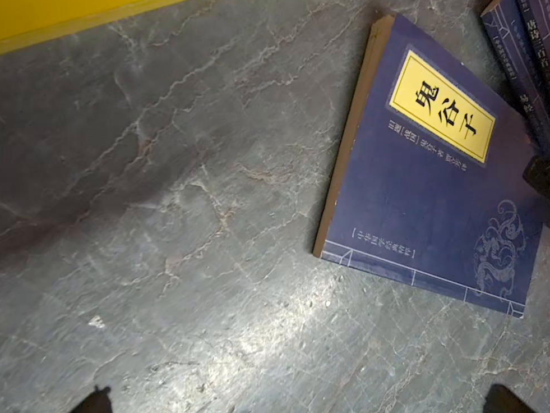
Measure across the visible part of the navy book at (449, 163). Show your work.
Actual size ≈ 12.8 cm
Edges: (416, 286), (473, 75)
Apparent size = √((473 − 416)² + (286 − 75)²) = 219 px
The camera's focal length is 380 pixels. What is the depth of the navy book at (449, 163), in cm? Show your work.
Depth = focal length × actual size / apparent size = 380 × 12.8 / 219 = 22.2 cm
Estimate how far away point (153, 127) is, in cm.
16.3
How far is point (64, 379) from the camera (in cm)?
15.0
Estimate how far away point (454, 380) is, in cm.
26.1
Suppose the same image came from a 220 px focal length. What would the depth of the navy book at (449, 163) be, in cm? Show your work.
Depth = focal length × actual size / apparent size = 220 × 12.8 / 219 = 12.9 cm
